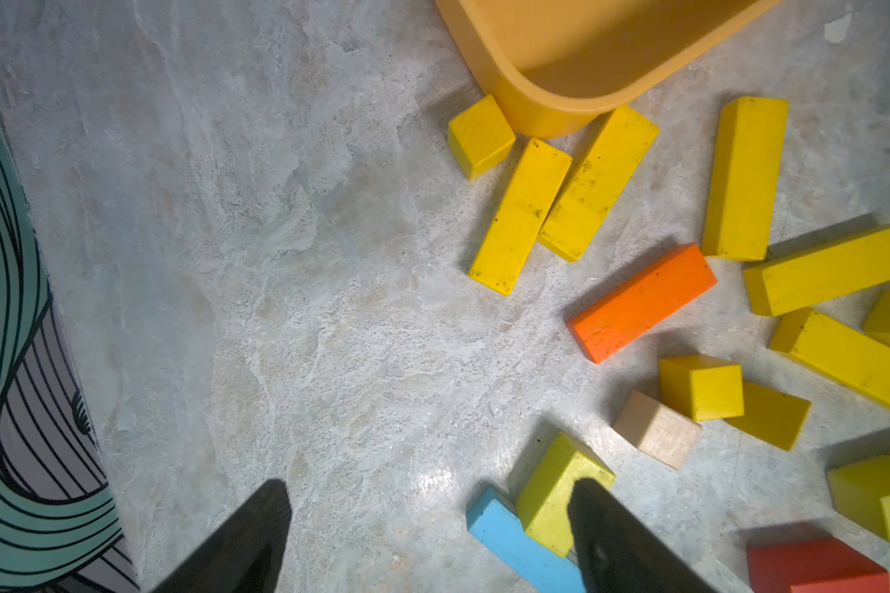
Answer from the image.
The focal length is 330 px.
Query: If this photo were flipped upside down, would the yellow bar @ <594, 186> appear below the cube @ <650, 425>?
Result: Yes.
Query: If this photo were flipped horizontally, which side would the orange block @ <677, 278> be on, right or left?
Result: Left.
